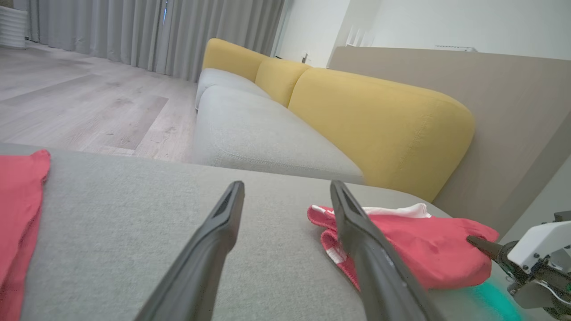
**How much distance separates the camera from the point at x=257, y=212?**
approximately 292 mm

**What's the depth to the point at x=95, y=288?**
approximately 153 mm

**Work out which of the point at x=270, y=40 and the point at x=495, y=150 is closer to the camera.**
the point at x=495, y=150

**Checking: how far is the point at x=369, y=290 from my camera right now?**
approximately 64 mm

